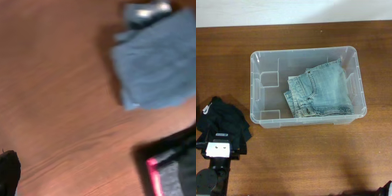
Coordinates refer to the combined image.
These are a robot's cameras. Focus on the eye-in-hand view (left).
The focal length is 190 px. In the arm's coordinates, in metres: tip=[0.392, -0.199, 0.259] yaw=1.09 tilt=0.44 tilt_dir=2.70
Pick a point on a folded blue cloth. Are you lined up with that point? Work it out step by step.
Folded blue cloth: at (169, 59)
Going straight down, the gripper lands at: (114, 111)
Error right in the image ≈ 0.090 m
Error up in the image ≈ 0.090 m
Image right, in the arm's axes = (cos(yaw), sin(yaw)) = (cos(1.09), sin(1.09)) = (0.462, 0.887)
Image up, in the arm's axes = (-sin(yaw), cos(yaw)) = (-0.887, 0.462)
Move = error right × image right + error up × image up = 0.090 × (0.462, 0.887) + 0.090 × (-0.887, 0.462) = (-0.038, 0.121) m
Target = tip + move = (0.392, -0.199) + (-0.038, 0.121) = (0.354, -0.078) m
Length of the move = √((-0.038)² + 0.121²) = 0.127 m
Lined up (within 0.02 m)? 0.127 ≥ 0.02, so no
